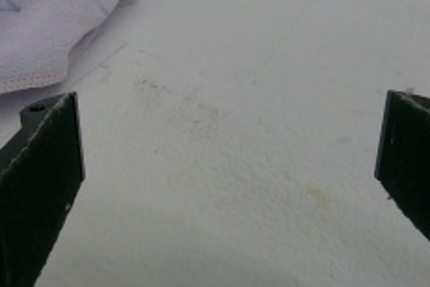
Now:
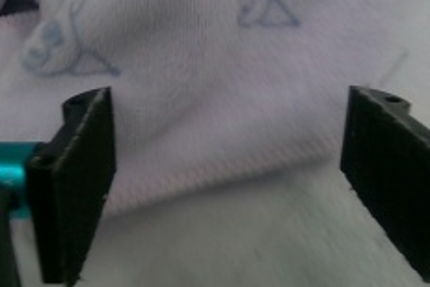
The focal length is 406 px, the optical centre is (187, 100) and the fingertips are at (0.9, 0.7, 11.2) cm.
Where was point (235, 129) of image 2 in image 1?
out of view
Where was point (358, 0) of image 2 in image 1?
out of view
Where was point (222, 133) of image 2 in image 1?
out of view
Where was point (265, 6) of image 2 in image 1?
out of view
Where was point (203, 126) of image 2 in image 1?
out of view
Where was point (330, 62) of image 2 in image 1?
[40, 32]
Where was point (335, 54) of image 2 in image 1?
[44, 28]
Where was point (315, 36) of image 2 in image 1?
[31, 17]
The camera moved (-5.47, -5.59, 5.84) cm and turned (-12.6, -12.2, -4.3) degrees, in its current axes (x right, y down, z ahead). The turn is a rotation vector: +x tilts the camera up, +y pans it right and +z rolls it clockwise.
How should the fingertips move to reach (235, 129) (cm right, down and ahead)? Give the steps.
Same point in image 1: out of view, so can't triangulate
Depth ≈ 10.1 cm
Right of the camera = (x - centre x) · depth / focal length = (235 - 187) · 10.1 / 406 = 1.2 cm
Down from the camera = (y - centre y) · depth / focal length = (129 - 100) · 10.1 / 406 = 0.7 cm
Offset = (right, down, depth) - fingertips = (1.2, 0.7, 10.1) - (0.9, 0.7, 11.2) = (0.3, 0.0, -1.1) cm
Between the fingers? yes
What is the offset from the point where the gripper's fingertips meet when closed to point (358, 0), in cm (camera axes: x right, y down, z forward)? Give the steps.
Same point in image 1: out of view, so can't triangulate
Depth ≈ 11.4 cm
Right of the camera = (x - centre x) · depth / focal length = (358 - 187) · 11.4 / 406 = 4.8 cm
Down from the camera = (y - centre y) · depth / focal length = (0 - 100) · 11.4 / 406 = -2.8 cm
Offset = (right, down, depth) - fingertips = (4.8, -2.8, 11.4) - (0.9, 0.7, 11.2) = (3.9, -3.5, 0.2) cm
Between the fingers? no
